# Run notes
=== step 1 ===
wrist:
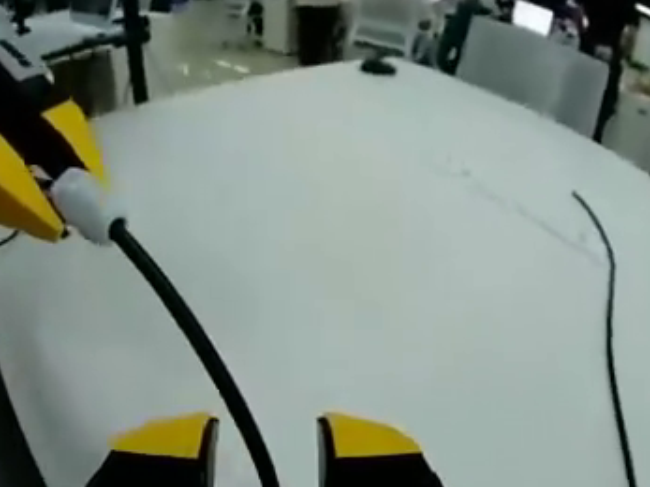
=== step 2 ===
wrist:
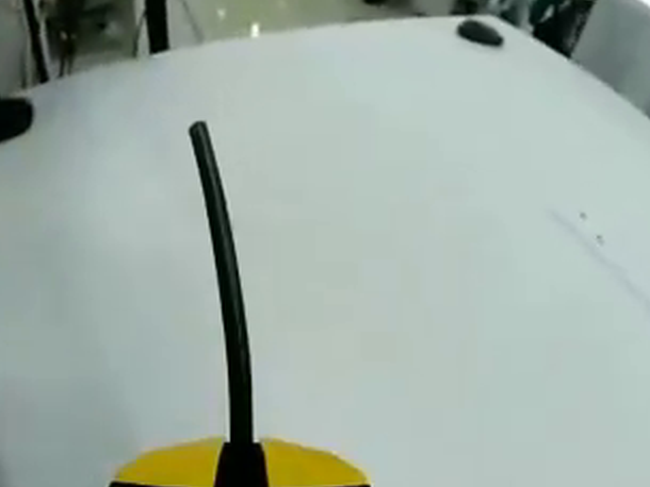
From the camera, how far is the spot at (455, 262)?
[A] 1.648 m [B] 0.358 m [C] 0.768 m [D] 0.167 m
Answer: B
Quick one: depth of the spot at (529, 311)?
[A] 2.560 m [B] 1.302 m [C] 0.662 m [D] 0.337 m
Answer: D
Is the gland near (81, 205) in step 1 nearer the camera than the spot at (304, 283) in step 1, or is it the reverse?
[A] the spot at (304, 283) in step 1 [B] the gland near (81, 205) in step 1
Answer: B
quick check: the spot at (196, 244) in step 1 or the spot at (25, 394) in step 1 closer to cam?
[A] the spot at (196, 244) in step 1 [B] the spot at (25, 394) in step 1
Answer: B
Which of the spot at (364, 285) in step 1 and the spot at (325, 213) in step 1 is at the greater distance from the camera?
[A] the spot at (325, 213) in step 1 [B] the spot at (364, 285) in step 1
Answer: A
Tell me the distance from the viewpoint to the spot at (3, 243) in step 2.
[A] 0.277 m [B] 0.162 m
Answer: A
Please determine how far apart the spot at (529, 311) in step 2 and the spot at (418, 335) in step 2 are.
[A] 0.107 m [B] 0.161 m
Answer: A
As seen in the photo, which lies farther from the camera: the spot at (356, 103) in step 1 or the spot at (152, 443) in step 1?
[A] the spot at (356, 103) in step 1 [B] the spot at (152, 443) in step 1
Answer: A
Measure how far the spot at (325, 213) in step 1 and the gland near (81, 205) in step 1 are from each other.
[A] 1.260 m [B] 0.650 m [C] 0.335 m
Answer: C
